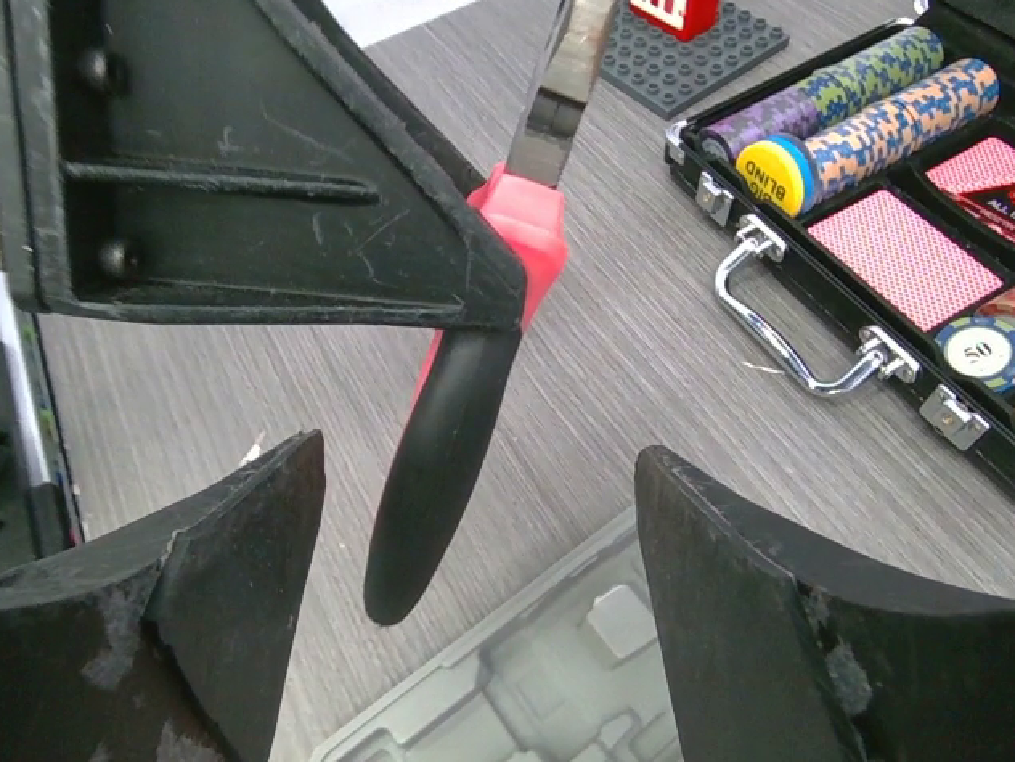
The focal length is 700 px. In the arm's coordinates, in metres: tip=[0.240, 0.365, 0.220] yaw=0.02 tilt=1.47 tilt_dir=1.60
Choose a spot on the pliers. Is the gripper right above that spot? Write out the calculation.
Pliers: pixel (517, 200)
Where the gripper would land: (476, 457)
Offset right in the image: about 0.012 m
Offset up in the image: about 0.035 m
Image right, in the arm's axes = (cos(yaw), sin(yaw)) = (cos(0.02), sin(0.02)) = (1.000, 0.020)
Image up, in the arm's axes = (-sin(yaw), cos(yaw)) = (-0.020, 1.000)
Move = offset right * image right + offset up * image up = 0.012 * (1.000, 0.020) + 0.035 * (-0.020, 1.000) = (0.011, 0.035) m
New position = tip + move = (0.240, 0.365) + (0.011, 0.035) = (0.251, 0.400) m
Distance to move = sqrt(0.011^2 + 0.035^2) = 0.037 m
Lined up (within 0.02 m)? 0.037 >= 0.02, so no
